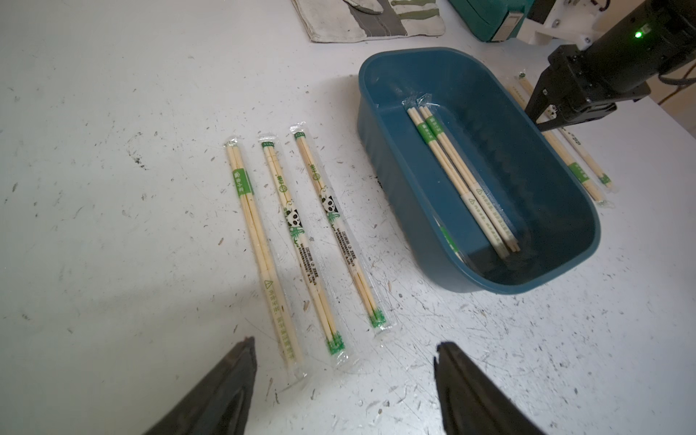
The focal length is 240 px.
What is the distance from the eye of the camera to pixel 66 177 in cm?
21.3

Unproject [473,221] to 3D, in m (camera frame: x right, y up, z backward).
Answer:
(0.137, -0.006, -0.265)

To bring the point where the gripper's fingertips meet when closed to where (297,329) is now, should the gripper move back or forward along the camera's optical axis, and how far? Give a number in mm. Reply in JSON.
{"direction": "forward", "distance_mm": 101}

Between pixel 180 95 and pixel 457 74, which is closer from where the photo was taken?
pixel 180 95

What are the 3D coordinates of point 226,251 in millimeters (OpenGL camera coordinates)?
(-105, -29, -210)

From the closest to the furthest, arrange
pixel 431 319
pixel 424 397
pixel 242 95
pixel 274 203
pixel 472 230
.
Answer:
pixel 424 397
pixel 431 319
pixel 274 203
pixel 472 230
pixel 242 95

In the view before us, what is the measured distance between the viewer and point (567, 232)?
0.751 ft

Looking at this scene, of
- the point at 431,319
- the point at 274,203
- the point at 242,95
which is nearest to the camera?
the point at 431,319

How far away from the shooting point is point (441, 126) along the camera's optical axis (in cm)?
30.8

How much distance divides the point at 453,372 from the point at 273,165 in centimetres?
22.4

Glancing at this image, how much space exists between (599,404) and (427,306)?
0.548ft

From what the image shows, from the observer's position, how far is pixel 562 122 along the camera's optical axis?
271mm

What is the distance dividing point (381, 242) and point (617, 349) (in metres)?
0.249

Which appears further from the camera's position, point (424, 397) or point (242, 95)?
point (242, 95)

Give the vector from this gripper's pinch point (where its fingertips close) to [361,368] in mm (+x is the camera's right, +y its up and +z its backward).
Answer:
(11, -62, -97)

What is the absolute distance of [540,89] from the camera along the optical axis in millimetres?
292

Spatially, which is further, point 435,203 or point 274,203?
point 435,203

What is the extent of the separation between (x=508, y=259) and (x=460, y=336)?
0.306ft

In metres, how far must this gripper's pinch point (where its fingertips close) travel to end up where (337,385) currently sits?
0.114

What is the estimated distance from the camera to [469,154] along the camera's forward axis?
0.984ft

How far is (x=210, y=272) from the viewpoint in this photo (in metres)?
0.202

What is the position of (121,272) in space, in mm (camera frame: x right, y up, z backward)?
(-178, -41, -191)

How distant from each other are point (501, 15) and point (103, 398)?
0.633m

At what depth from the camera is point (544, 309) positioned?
0.240 m

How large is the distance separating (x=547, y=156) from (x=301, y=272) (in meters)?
0.257

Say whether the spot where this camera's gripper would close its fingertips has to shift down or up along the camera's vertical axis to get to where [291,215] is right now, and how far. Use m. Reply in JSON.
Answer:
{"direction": "up", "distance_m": 0.051}

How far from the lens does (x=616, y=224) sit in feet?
1.002
